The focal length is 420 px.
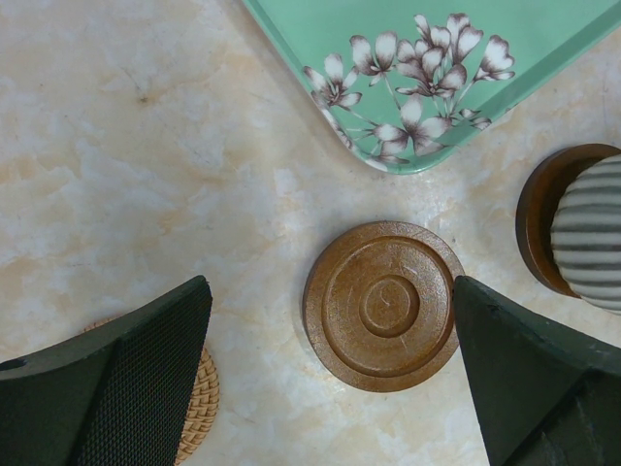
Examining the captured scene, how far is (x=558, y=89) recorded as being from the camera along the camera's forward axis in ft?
0.93

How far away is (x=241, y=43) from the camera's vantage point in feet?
0.83

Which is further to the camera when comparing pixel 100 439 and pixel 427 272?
pixel 427 272

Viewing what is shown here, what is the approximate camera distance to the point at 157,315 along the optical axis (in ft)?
0.35

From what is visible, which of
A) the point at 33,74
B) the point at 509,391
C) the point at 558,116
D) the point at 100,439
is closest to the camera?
the point at 100,439

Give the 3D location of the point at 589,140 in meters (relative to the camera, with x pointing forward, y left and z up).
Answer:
(0.289, -0.200, 0.067)

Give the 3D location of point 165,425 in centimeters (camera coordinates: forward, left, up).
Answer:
(11.0, 3.7, -5.0)

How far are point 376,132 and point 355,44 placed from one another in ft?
0.18

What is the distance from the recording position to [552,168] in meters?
0.28

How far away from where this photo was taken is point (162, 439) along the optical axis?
0.11 meters

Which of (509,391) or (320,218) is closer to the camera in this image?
(509,391)

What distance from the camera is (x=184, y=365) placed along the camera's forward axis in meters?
0.12

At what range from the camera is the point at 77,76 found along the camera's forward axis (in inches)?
9.49

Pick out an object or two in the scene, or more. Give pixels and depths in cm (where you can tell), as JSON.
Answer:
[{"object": "bare brown coaster", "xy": [386, 306], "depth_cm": 26.7}, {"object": "dark brown coaster", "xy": [539, 228], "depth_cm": 27.5}, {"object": "green floral tray", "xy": [456, 58], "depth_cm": 26.8}, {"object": "tan woven coaster", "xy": [199, 398]}]

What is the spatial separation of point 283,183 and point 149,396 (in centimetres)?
17.5

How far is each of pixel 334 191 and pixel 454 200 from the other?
8.3cm

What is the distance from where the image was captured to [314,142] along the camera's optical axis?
0.859ft

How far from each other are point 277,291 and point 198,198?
7.4cm
